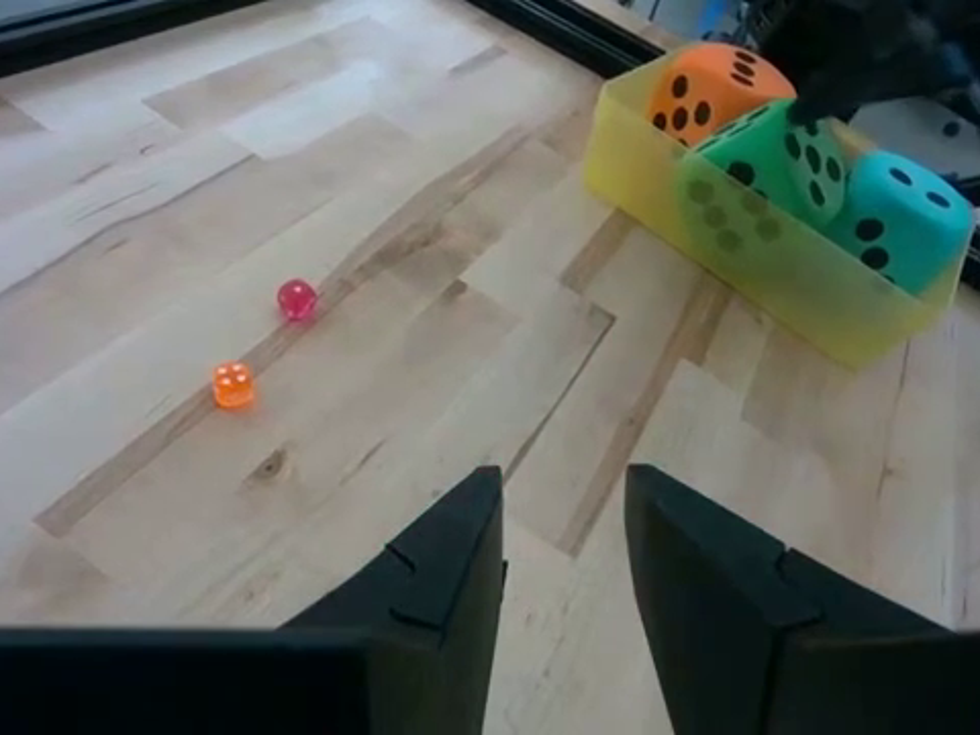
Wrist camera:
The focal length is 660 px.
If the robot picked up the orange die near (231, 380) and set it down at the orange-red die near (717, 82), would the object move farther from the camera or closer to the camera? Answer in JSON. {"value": "farther"}
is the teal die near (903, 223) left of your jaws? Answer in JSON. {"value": false}
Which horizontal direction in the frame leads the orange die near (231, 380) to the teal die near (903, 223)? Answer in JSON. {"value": "right"}
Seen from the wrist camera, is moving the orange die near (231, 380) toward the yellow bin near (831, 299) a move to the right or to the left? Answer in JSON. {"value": "right"}
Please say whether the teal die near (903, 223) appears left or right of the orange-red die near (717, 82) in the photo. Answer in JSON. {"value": "right"}
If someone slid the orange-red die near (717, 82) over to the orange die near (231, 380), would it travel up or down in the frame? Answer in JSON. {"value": "down"}
